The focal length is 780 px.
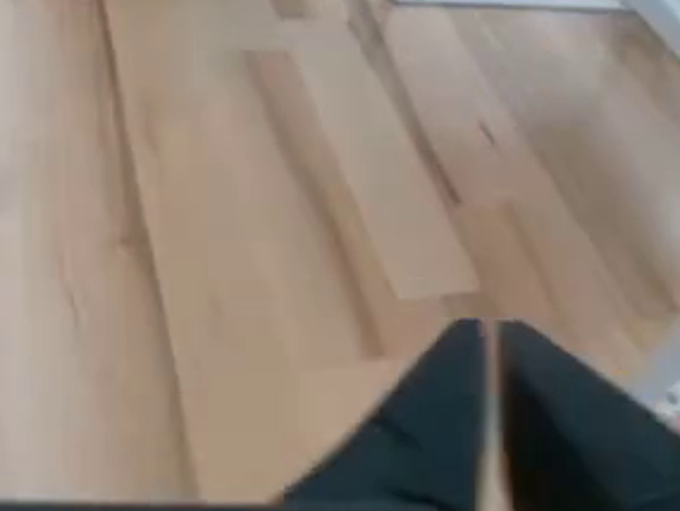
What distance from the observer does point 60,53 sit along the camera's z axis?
39.2 cm

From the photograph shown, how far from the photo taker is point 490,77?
45.2cm

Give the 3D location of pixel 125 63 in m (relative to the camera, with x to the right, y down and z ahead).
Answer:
(-0.106, -0.096, 0.396)

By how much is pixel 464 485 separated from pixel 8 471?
0.229m

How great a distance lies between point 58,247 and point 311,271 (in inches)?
3.89

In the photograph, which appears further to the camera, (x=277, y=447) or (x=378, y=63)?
(x=378, y=63)

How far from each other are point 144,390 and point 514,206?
0.198 metres

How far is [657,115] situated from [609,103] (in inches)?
1.29

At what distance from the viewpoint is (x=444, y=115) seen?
42.0cm

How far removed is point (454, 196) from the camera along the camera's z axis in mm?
377

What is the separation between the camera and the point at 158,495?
0.848 feet

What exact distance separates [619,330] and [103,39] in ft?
0.961

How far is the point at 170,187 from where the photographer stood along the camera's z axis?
34.7 cm

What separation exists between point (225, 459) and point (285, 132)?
0.173 m

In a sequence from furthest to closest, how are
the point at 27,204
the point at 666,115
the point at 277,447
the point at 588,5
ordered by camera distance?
the point at 588,5 → the point at 666,115 → the point at 27,204 → the point at 277,447

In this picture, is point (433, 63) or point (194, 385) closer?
point (194, 385)

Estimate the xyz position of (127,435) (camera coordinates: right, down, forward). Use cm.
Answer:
(-6.9, 6.0, 27.0)

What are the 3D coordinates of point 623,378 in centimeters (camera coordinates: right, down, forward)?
(12.2, 5.3, 32.2)

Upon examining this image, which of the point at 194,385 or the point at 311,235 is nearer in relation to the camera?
the point at 194,385

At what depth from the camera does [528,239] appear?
0.367 m

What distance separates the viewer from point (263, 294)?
31.8 cm

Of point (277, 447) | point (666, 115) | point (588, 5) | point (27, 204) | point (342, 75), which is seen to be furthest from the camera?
point (588, 5)

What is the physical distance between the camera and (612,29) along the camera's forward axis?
0.525m
